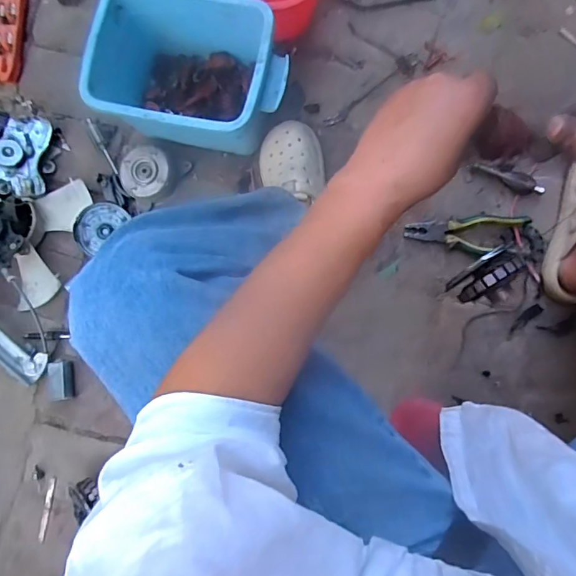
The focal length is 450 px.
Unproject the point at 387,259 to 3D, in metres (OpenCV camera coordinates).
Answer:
(0.167, -0.049, 0.759)

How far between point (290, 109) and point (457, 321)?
453 millimetres

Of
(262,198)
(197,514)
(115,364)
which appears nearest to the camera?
(197,514)

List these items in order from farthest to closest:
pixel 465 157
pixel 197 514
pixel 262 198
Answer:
pixel 262 198 > pixel 465 157 > pixel 197 514

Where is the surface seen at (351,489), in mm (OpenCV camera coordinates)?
(53, 169, 380)

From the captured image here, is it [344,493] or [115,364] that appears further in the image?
[344,493]

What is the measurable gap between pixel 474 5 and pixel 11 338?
3.194ft

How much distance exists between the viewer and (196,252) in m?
0.362

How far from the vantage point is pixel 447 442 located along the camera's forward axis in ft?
1.633

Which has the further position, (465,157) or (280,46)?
(280,46)

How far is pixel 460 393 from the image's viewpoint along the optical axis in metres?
0.729

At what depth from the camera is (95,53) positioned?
664 millimetres

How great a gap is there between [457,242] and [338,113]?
0.971ft

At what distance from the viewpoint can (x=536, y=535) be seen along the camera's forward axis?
1.213 ft

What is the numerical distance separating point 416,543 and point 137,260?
0.333m

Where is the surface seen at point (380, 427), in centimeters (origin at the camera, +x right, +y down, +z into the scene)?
(8.3, 12.6, 40.8)

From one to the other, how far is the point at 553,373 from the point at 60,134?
36.43 inches

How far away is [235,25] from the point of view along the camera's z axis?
2.197 ft

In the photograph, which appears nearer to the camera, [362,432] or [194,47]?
[362,432]

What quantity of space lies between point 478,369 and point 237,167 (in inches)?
20.72

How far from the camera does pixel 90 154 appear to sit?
79.7 centimetres

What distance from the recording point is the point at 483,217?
0.722m

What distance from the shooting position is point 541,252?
0.732m
